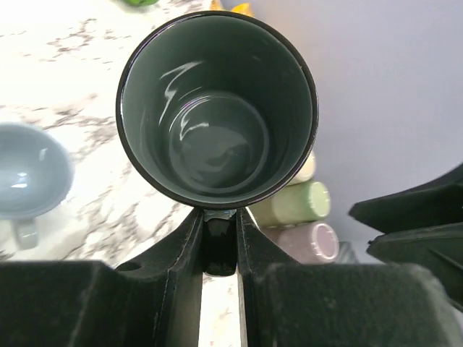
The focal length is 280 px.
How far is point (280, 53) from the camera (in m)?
0.135
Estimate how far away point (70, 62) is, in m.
0.383
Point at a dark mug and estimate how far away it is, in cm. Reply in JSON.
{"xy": [217, 108], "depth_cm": 16.3}
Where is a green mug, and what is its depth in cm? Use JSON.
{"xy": [218, 137], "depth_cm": 16.3}
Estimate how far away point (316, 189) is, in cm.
56.9
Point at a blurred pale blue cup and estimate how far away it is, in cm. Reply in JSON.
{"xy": [29, 177], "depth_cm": 30.1}
